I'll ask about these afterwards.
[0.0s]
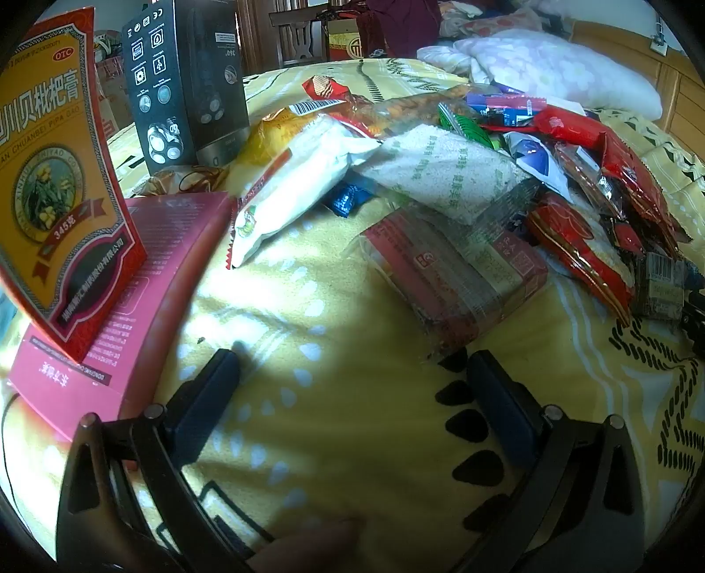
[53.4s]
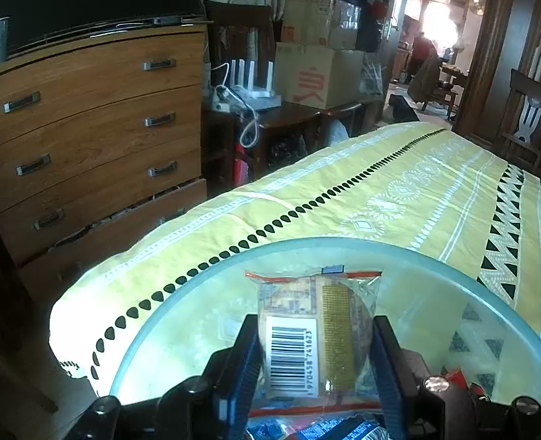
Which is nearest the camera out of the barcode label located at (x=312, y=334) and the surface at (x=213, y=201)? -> barcode label located at (x=312, y=334)
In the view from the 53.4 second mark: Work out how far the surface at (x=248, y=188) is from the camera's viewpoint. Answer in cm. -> 56.0
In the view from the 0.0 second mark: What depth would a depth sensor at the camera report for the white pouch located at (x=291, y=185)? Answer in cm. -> 13.9
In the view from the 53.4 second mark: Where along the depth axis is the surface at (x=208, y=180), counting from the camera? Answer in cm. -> 139.0
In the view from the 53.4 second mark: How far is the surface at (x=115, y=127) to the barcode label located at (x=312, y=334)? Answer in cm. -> 91.2
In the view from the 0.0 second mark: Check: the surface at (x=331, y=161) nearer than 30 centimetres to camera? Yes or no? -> yes
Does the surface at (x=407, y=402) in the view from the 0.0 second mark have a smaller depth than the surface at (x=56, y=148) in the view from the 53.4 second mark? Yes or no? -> yes
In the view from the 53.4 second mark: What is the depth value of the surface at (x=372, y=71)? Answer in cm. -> 176.4
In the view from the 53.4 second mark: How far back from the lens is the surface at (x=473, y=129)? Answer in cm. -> 167.2
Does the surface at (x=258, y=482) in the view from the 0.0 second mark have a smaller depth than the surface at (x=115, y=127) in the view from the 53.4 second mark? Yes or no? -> yes
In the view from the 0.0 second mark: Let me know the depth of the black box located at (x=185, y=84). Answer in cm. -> 14.3
